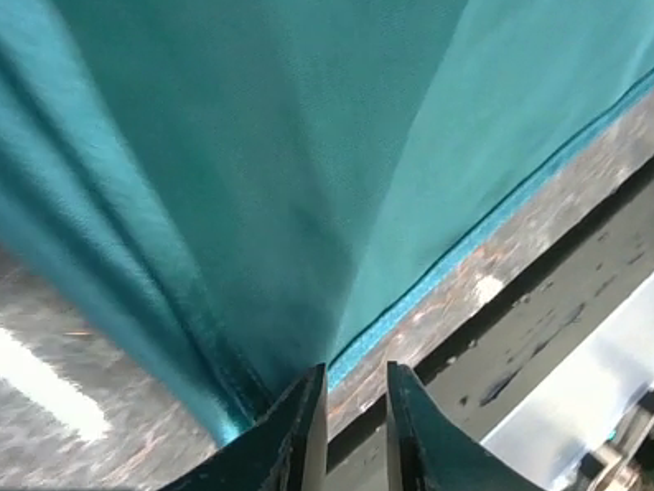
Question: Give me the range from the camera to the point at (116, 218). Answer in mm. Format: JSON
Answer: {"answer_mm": 113}

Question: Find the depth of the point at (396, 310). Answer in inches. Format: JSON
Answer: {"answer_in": 7.7}

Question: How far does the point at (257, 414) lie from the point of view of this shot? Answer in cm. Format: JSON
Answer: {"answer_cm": 16.7}

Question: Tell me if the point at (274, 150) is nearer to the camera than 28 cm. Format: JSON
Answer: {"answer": true}

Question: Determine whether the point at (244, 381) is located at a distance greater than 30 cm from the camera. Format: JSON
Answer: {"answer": false}

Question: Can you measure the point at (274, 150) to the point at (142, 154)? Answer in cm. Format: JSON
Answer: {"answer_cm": 2.8}

